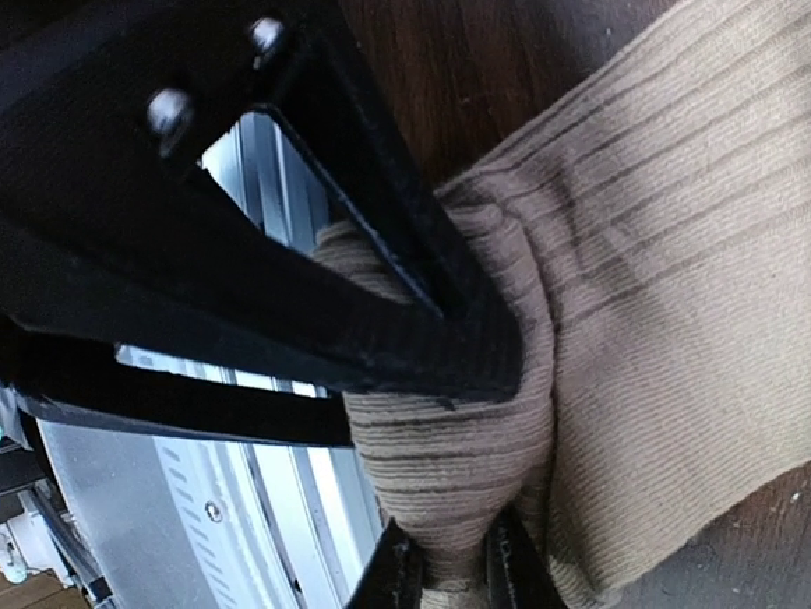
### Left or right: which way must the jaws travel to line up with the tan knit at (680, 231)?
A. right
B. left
A

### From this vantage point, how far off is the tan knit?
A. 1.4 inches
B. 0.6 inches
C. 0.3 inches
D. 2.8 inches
D

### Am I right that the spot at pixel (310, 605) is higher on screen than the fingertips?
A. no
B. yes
A

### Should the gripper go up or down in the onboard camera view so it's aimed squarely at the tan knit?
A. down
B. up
B

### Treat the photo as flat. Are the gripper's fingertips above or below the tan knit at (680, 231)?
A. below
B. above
A

